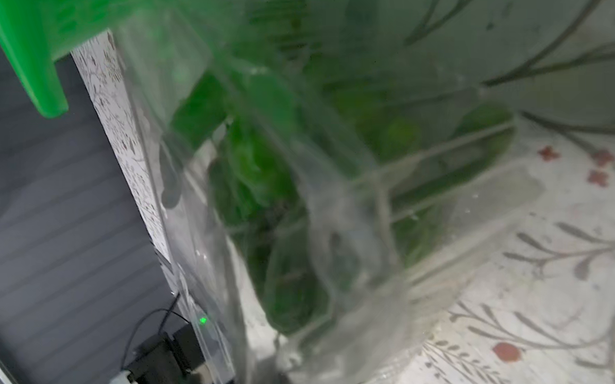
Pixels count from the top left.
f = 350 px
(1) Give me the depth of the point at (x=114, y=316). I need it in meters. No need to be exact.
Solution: 0.71 m
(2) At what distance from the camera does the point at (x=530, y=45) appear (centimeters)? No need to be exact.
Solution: 9 cm
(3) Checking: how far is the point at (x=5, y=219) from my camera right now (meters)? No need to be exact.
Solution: 0.54 m
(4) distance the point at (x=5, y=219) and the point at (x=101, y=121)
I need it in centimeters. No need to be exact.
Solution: 24 cm
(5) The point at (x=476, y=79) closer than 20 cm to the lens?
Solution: yes
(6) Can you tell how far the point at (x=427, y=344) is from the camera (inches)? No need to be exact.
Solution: 7 in
